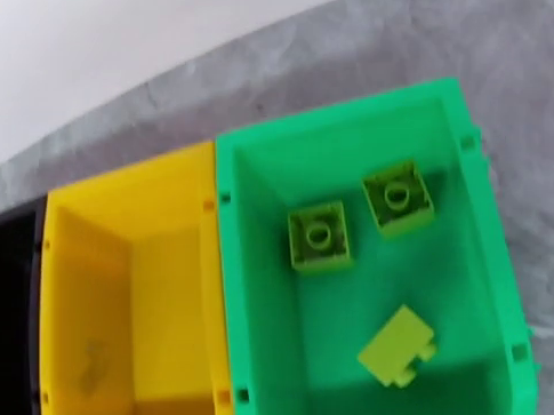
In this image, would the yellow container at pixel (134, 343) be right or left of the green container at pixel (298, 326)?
left

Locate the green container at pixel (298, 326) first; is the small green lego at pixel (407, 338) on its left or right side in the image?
right

